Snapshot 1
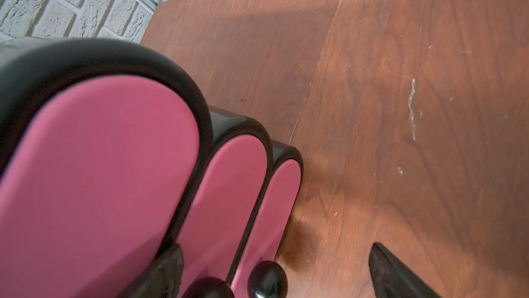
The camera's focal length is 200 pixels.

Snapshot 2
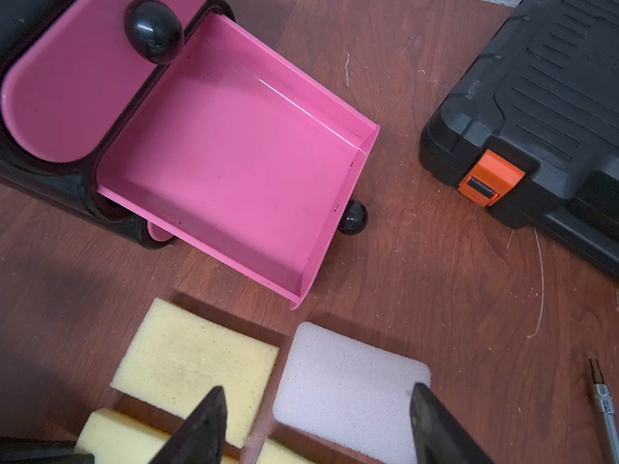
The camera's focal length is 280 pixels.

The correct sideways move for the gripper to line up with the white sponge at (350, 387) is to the right.
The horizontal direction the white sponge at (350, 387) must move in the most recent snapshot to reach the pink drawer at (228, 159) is left.
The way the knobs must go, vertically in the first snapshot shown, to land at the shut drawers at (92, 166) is up.
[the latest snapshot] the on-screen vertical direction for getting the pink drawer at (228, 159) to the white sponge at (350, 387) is down
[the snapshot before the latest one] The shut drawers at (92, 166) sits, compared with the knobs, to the left in the photo.
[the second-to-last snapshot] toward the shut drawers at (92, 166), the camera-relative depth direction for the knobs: closer
